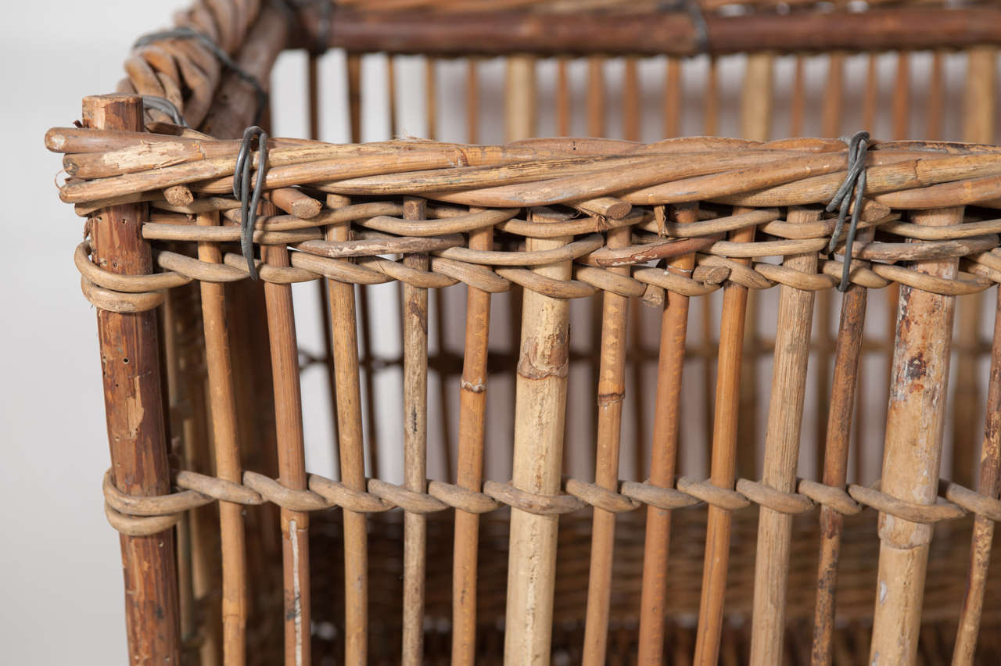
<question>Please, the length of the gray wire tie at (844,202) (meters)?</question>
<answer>0.057 meters.</answer>
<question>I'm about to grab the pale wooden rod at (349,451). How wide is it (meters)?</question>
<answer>0.010 meters.</answer>
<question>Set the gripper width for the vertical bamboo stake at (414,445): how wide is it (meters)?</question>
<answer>0.008 meters.</answer>
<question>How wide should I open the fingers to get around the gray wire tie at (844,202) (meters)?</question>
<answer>0.011 meters.</answer>
